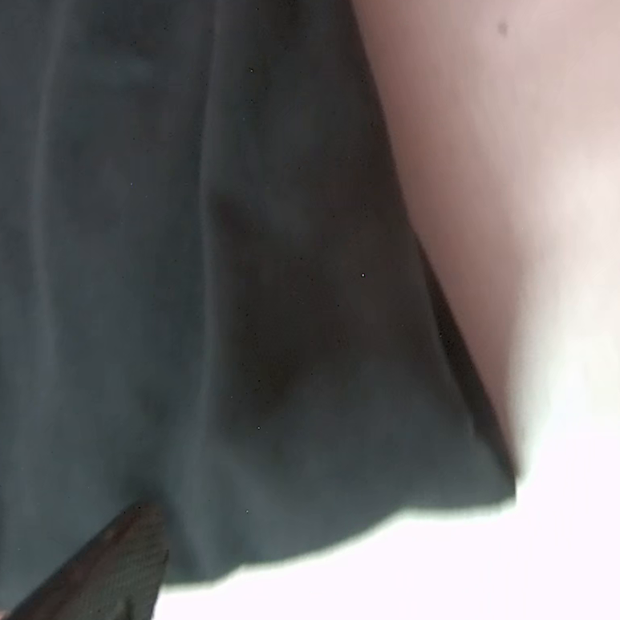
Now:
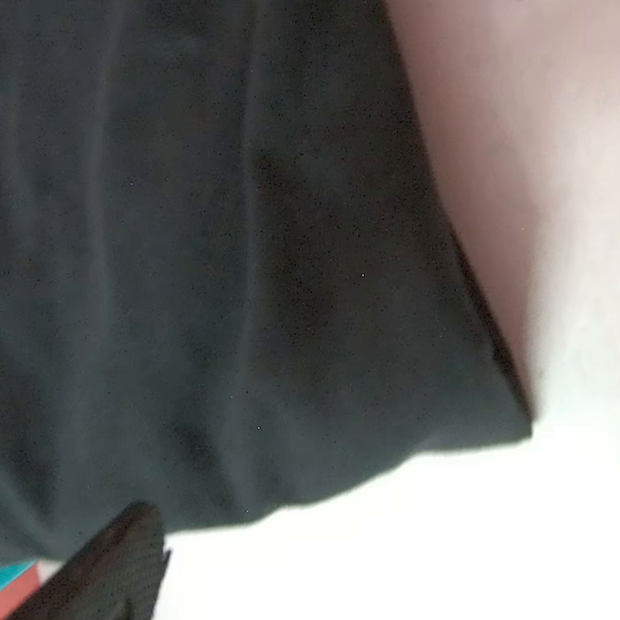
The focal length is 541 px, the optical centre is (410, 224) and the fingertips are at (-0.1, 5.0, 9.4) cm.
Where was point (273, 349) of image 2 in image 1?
[233, 408]
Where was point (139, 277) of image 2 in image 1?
[83, 329]
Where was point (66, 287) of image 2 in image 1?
[10, 326]
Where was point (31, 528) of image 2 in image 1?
out of view
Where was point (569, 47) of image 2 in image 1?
[558, 89]
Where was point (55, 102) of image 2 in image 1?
out of view
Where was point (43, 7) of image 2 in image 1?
out of view
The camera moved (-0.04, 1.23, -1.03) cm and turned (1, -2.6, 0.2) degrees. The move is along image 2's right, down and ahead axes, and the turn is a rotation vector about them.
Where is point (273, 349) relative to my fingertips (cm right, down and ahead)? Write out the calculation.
In image 1: (233, 408)
Lens distortion: small
Corrected for the turn = (233, 408) rotated by (-1, 2.6, -0.2) degrees = (259, 417)
Disparity in y = 417 − 349 = 68 px
Pixels from centre = 417 − 224 = 193 px
Depth = (focal length × move down − pixels from centre × move ahead) ÷ disparity = (541 × 1.23 − 193 × (-1.03)) ÷ 68 = (665.43 − (-198.79)) ÷ 68 = 864.22 ÷ 68 = 12.7 cm
Right of the camera ≈ -3.2 cm
Down from the camera ≈ 2.7 cm
Offset = (right, down, depth) − fingertips = (-3.2, 2.7, 12.7) − (-0.1, 5.0, 9.4) = (-3.1, -2.3, 3.3) cm
Between the fingers? no
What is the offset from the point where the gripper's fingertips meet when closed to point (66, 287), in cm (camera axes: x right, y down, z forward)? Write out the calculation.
In image 1: (10, 326)
Lens distortion: small
Corrected for the turn = (10, 326) rotated by (-1, 2.6, -0.2) degrees = (46, 334)
Disparity in y = 334 − 287 = 47 px
Pixels from centre = 334 − 224 = 110 px
Depth = (focal length × move down − pixels from centre × move ahead) ÷ disparity = (541 × 1.23 − 110 × (-1.03)) ÷ 47 = (665.43 − (-113.3)) ÷ 47 = 778.73 ÷ 47 = 16.6 cm
Right of the camera = (x − centre x) × depth ÷ focal length = (66 − 410) × 16.6 ÷ 541 = -10.6 cm
Down from the camera = (y − centre y) × depth ÷ focal length = (287 − 224) × 16.6 ÷ 541 = 1.9 cm
Offset = (right, down, depth) − fingertips = (-10.6, 1.9, 16.6) − (-0.1, 5.0, 9.4) = (-10.5, -3.1, 7.2) cm
Between the fingers? no
